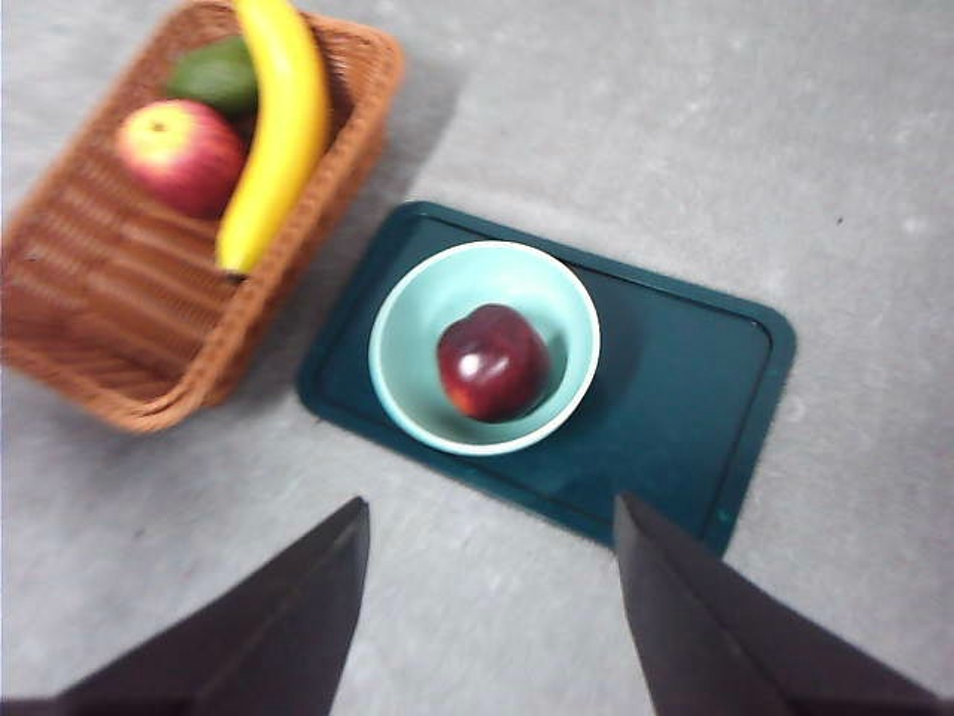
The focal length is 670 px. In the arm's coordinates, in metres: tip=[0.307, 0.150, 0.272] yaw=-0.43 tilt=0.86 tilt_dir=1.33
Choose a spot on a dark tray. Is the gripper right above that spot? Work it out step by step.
Dark tray: pixel (702, 388)
Where the gripper would land: (594, 635)
Error right in the picture ≈ 0.070 m
Error up in the picture ≈ 0.127 m
Picture right, in the arm's axes = (cos(yaw), sin(yaw)) = (cos(-0.43), sin(-0.43)) = (0.909, -0.417)
Picture up, in the arm's axes = (-sin(yaw), cos(yaw)) = (0.417, 0.909)
Move = error right * picture right + error up * picture up = 0.070 * (0.909, -0.417) + 0.127 * (0.417, 0.909) = (0.117, 0.086) m
Goal = tip + move = (0.307, 0.150) + (0.117, 0.086) = (0.424, 0.236) m
Distance to move = sqrt(0.117^2 + 0.086^2) = 0.145 m
Lined up (within 0.02 m)? 0.145 >= 0.02, so no
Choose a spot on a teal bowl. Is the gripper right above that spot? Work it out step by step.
Teal bowl: pixel (410, 336)
Where the gripper would land: (594, 635)
Error right in the picture ≈ -0.089 m
Error up in the picture ≈ 0.153 m
Picture right, in the arm's axes = (cos(yaw), sin(yaw)) = (cos(-0.43), sin(-0.43)) = (0.909, -0.417)
Picture up, in the arm's axes = (-sin(yaw), cos(yaw)) = (0.417, 0.909)
Move = error right * picture right + error up * picture up = -0.089 * (0.909, -0.417) + 0.153 * (0.417, 0.909) = (-0.017, 0.176) m
Goal = tip + move = (0.307, 0.150) + (-0.017, 0.176) = (0.290, 0.326) m
Distance to move = sqrt((-0.017)^2 + 0.176^2) = 0.177 m
Lined up (within 0.02 m)? 0.177 >= 0.02, so no
